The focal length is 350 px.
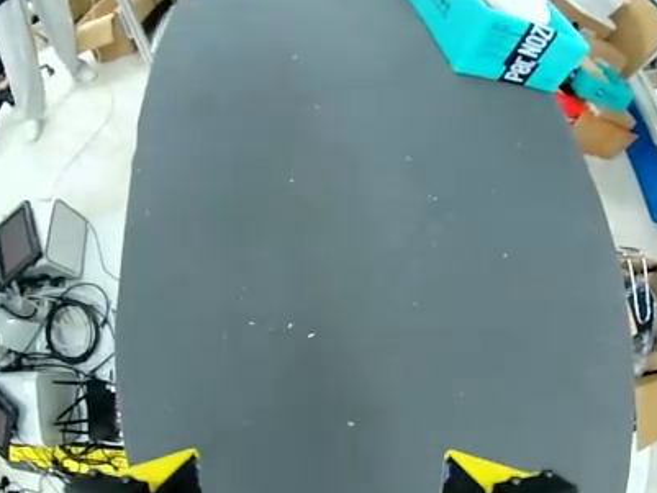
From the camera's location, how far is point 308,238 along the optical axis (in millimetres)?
367

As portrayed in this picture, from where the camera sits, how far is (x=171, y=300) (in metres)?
0.334

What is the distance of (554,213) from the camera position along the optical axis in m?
0.413

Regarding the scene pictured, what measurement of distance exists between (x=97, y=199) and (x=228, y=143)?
1134 mm

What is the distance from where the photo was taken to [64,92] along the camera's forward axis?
1.444 m

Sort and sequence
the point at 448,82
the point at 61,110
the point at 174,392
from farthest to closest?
1. the point at 61,110
2. the point at 448,82
3. the point at 174,392

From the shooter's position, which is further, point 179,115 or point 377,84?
point 377,84

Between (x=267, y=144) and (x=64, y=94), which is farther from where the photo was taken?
(x=64, y=94)

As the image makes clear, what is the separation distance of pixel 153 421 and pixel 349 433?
0.679 ft

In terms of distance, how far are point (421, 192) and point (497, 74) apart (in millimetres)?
307

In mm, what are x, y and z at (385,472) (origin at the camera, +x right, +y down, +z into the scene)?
(61, 223, 288)

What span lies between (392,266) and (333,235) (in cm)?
7.1

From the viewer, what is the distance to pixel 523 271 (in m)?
0.376

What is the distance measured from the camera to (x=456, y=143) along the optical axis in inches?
16.99

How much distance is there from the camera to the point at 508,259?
1.242 feet

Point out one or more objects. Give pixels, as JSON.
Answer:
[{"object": "shoebox", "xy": [485, 12]}]

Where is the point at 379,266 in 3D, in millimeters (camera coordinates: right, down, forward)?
(53, 20, 361)

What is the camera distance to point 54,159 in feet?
4.179
